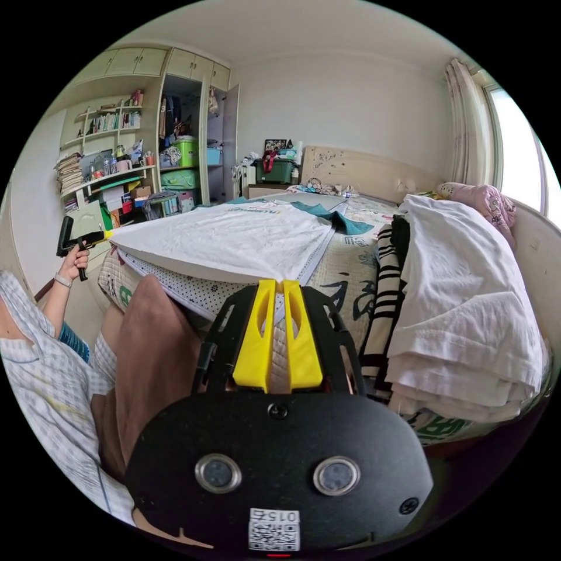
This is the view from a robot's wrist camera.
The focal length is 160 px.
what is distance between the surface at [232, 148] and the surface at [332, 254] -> 3.624 meters
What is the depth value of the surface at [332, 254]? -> 0.398 meters
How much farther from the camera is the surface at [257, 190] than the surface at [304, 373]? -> 2.335 meters
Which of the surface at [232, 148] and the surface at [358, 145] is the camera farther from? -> The surface at [232, 148]
